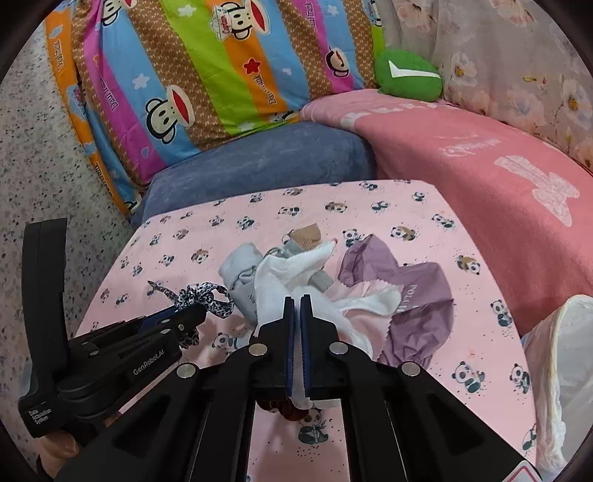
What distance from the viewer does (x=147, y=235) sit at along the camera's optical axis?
432 millimetres

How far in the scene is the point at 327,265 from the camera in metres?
0.273

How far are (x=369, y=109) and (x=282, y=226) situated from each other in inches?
24.47

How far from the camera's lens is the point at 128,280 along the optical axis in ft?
1.087

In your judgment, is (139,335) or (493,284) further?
(493,284)

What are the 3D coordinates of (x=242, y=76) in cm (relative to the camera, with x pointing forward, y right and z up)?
(65.2, -20.5, 64.1)

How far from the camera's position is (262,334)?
0.304ft

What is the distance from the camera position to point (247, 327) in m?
0.232

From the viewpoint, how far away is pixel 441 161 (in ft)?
1.245

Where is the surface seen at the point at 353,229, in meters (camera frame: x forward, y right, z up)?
(0.312, 0.076, 0.029)

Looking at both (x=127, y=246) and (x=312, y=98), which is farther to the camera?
(x=312, y=98)

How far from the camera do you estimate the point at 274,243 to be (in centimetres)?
32.0

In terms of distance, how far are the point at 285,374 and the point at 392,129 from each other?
613 mm

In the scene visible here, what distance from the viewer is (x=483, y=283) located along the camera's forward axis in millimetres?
204

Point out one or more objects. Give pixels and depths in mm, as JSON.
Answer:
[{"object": "white cloth", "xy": [293, 271], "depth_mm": 173}, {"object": "purple bag", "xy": [411, 297], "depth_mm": 161}]

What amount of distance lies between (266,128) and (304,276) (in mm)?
874

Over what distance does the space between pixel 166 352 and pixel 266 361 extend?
0.214 feet

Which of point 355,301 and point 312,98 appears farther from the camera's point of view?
point 312,98
